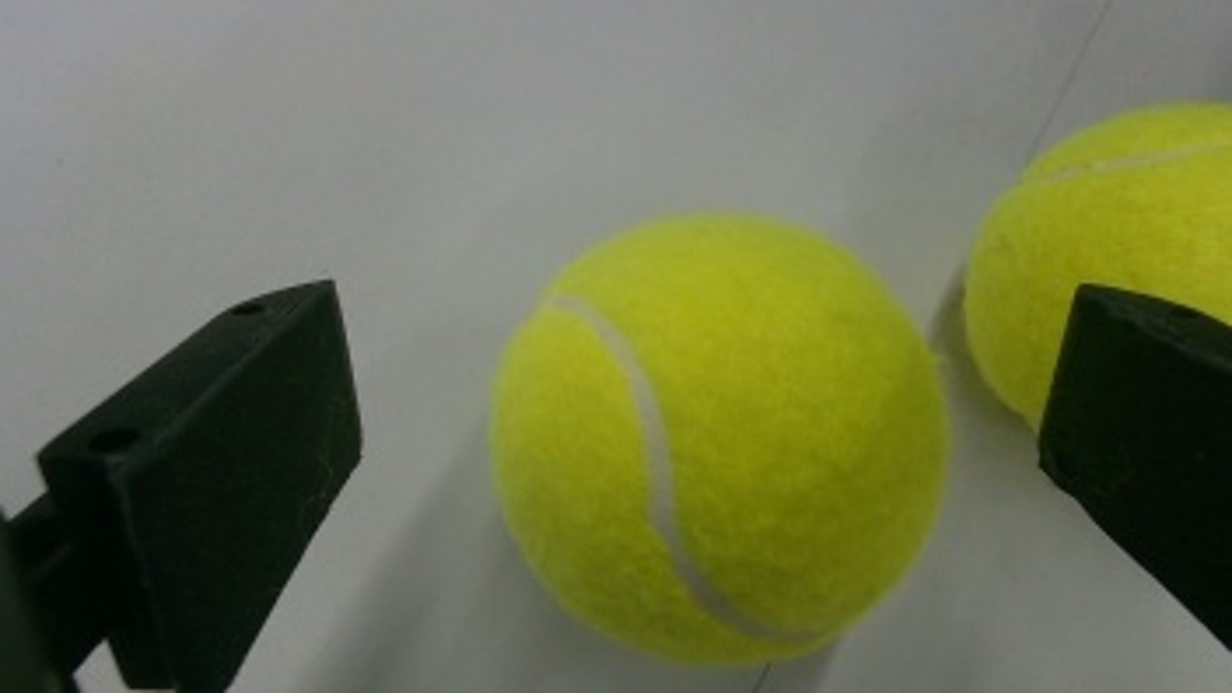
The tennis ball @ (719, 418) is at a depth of 86 millimetres.
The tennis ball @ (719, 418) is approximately 60 millimetres in width.
